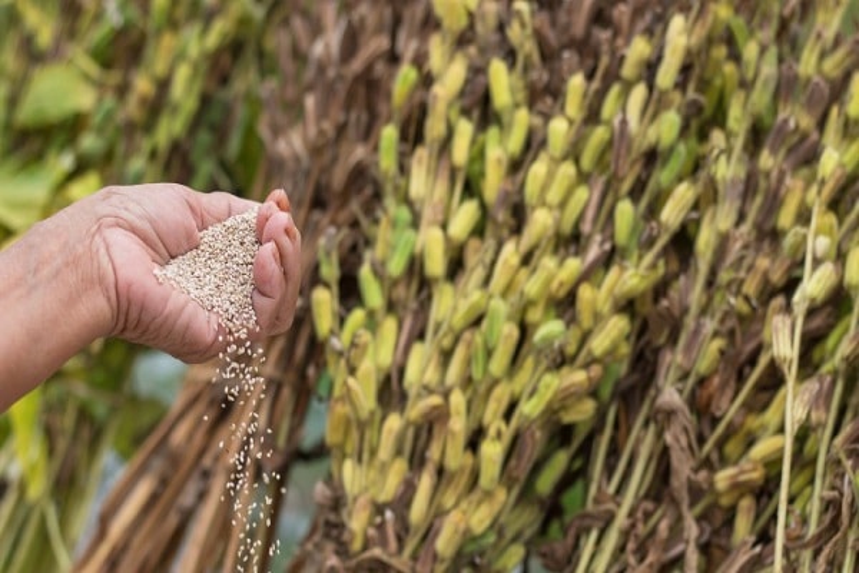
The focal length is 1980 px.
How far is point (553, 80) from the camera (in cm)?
83.6
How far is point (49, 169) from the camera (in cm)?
102.1
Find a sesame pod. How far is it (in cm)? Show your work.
Position in the image: (672, 53)
Endpoints: (663, 90), (680, 13)
Apparent size = sqrt((680 - 663)^2 + (90 - 13)^2) = 79 px
True size: about 3.2 cm
Depth = focal length * true size / apparent size = 1980 * 3.2 / 79 = 80.2 cm
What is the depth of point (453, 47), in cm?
85.2
